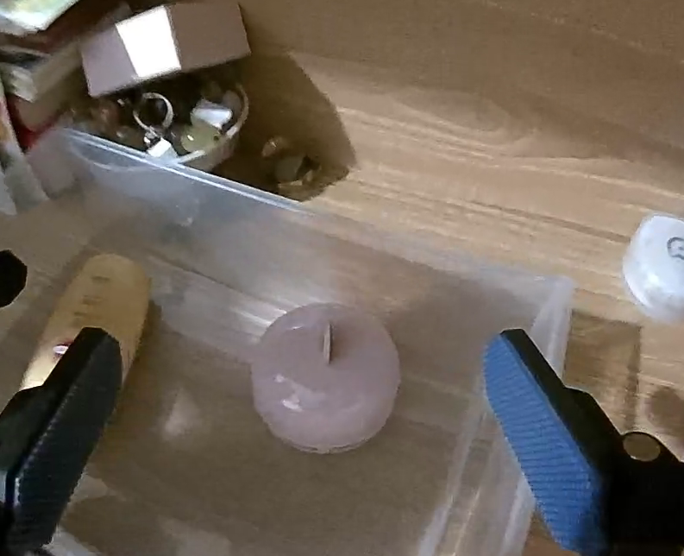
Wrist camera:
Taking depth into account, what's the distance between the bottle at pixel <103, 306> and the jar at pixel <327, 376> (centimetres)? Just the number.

11.0

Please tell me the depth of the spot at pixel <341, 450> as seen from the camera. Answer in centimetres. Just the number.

21.6

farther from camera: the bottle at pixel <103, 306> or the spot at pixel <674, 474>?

bottle at pixel <103, 306>

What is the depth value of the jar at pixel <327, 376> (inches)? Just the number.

8.0

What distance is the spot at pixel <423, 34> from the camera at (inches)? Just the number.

10.4

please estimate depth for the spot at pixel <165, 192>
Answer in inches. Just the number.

9.7

